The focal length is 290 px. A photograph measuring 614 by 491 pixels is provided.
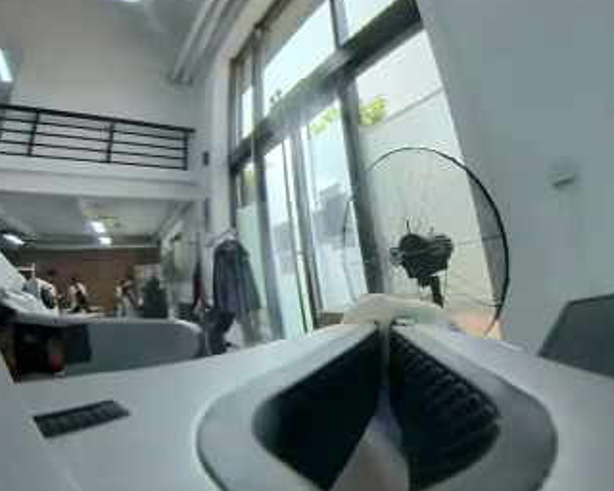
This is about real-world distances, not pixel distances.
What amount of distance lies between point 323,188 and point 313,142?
0.45 metres

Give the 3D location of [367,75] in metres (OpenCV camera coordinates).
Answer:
(0.407, -1.267, 1.887)

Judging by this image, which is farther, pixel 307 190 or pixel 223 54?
pixel 223 54

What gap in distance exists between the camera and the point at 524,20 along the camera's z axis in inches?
26.89

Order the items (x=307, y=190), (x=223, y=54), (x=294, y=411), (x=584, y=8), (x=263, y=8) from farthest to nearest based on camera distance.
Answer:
1. (x=223, y=54)
2. (x=263, y=8)
3. (x=307, y=190)
4. (x=584, y=8)
5. (x=294, y=411)

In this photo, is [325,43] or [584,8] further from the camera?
[325,43]

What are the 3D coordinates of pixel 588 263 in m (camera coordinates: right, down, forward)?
(0.919, 0.117, 0.694)

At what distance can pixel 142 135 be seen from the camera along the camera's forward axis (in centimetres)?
439.3

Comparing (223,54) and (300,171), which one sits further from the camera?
(223,54)

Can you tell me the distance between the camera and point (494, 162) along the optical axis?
931 mm

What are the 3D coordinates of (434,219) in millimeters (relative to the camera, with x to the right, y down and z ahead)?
(472, -85, 1008)

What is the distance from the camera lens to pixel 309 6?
2448 millimetres

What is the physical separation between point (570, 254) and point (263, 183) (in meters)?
3.00

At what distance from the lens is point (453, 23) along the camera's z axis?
3.106 ft

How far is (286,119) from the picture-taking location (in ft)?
8.93

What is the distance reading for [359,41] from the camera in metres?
1.77

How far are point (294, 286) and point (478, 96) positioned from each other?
2.35 m

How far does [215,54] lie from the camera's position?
13.277 feet

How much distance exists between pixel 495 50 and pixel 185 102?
5.25 metres

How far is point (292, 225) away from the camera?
2773mm

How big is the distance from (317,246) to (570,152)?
2070 millimetres

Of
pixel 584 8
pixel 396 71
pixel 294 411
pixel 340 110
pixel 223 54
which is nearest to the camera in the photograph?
pixel 294 411

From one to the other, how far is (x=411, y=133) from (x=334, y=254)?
45.35 inches
